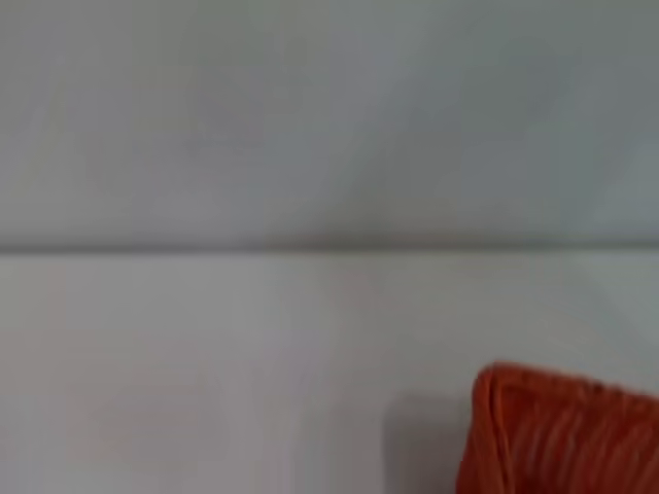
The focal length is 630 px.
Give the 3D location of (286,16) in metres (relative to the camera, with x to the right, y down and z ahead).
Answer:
(-0.022, -0.145, 0.393)

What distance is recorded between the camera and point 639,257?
639 mm

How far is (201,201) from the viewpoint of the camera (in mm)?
510

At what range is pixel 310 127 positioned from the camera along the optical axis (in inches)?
18.35

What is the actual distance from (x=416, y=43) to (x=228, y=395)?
272mm

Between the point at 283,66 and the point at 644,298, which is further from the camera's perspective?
the point at 644,298

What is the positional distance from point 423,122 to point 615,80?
0.14 m

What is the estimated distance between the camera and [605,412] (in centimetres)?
38.4

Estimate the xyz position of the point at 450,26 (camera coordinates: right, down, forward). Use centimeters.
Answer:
(8.4, -14.8, 41.7)

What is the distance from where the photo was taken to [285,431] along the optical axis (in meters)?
0.42

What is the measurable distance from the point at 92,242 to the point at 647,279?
513mm

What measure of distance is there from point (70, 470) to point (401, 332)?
24.8 cm

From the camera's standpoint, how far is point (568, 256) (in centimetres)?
61.2

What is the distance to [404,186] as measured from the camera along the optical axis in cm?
52.9

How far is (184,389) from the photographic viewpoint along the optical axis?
43.3 centimetres

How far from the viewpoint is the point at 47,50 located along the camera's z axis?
0.39m

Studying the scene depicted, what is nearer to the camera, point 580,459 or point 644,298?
point 580,459

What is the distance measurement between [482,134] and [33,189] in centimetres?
34.3

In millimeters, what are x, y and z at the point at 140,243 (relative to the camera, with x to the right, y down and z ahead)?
(-153, -5, 530)

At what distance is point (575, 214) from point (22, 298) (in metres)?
0.48
